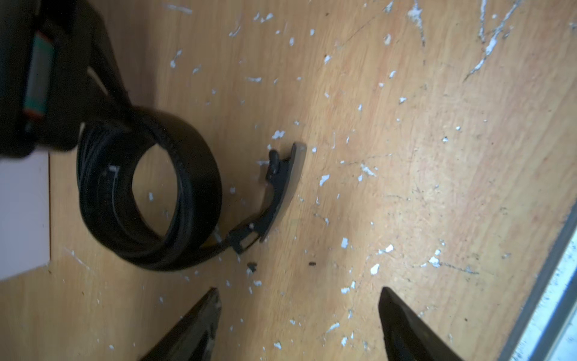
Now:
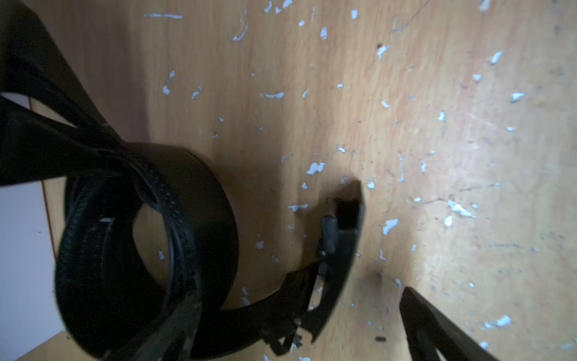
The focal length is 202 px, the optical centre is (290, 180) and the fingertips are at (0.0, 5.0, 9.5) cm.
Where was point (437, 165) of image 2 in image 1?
[355, 139]
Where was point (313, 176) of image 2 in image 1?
[276, 140]
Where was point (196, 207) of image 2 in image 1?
[191, 158]
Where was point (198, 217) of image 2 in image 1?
[193, 167]
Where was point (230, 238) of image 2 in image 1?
[216, 188]
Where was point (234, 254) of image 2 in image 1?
[218, 202]
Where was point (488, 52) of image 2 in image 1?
[388, 70]
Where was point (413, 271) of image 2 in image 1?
[337, 213]
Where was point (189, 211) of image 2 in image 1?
[187, 161]
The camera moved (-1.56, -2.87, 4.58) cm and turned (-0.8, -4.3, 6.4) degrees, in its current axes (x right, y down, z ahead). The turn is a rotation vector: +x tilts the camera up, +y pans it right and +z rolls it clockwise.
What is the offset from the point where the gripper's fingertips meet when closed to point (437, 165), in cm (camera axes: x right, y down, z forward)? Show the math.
In image 1: (355, 139)
Lens distortion: small
Corrected for the turn = (355, 139) rotated by (0.8, 4.3, -6.4) degrees = (367, 127)
Parallax in x = 367 - 437 = -70 px
Pixels from centre = 367 - 290 = 77 px
Depth = (focal length · move right - pixels from centre · move ahead) / parallax = (202 · (-1.56) - 77 · 4.58) / (-70) = (-315.12 - 352.66) / (-70) = -667.78 / (-70) = 9.5 cm
Right of the camera = (x - centre x) · depth / focal length = (437 - 290) · 9.5 / 202 = 6.9 cm
Down from the camera = (y - centre y) · depth / focal length = (165 - 180) · 9.5 / 202 = -0.7 cm
Offset = (right, down, depth) - fingertips = (6.9, -0.7, 9.5) - (0.0, 5.0, 9.5) = (6.9, -5.7, 0.0) cm
Is that point where the fingertips would close? no
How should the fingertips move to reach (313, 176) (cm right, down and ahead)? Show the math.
In image 1: (276, 140)
Lens distortion: small, but non-square pixels can throw off triangulation
Depth by eye ≈ 11.3 cm
Right of the camera = (x - centre x) · depth / focal length = (313 - 290) · 11.3 / 202 = 1.3 cm
Down from the camera = (y - centre y) · depth / focal length = (176 - 180) · 11.3 / 202 = -0.2 cm
Offset = (right, down, depth) - fingertips = (1.3, -0.2, 11.3) - (0.0, 5.0, 9.5) = (1.3, -5.2, 1.8) cm
Is that point where the fingertips would close? no
